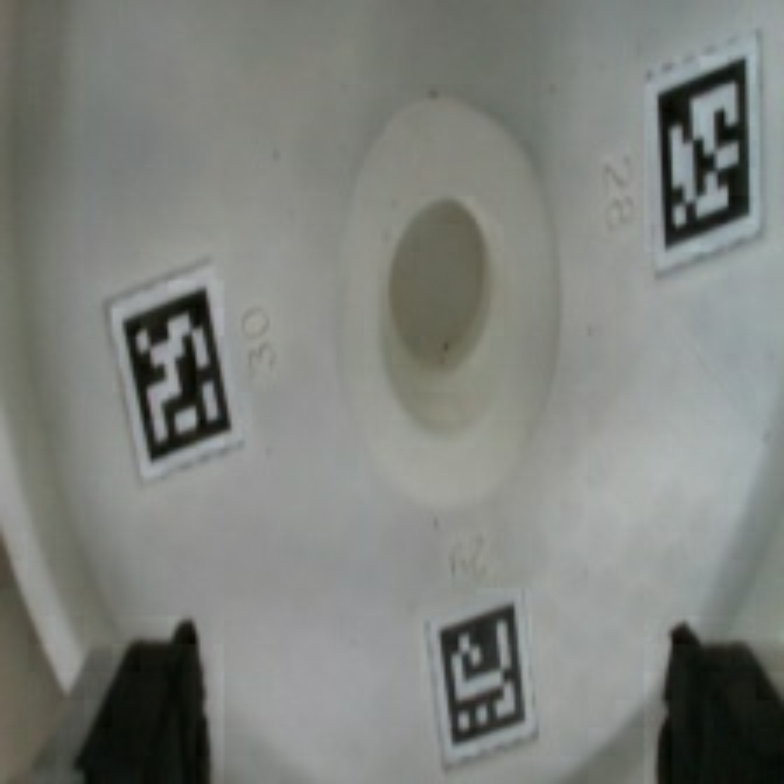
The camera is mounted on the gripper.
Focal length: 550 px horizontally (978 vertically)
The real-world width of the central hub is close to 2.2 cm.
